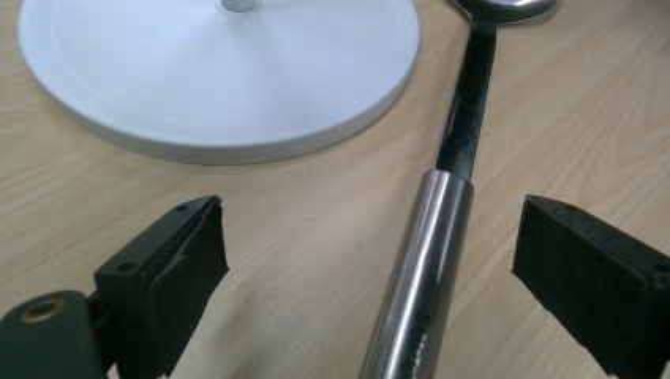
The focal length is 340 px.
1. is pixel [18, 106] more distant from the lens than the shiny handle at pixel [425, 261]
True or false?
true
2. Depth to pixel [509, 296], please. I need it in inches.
5.3 in
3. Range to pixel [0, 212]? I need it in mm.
131 mm
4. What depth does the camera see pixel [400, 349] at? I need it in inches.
4.4 in
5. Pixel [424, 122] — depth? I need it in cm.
17.6 cm
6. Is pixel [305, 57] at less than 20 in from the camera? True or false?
true
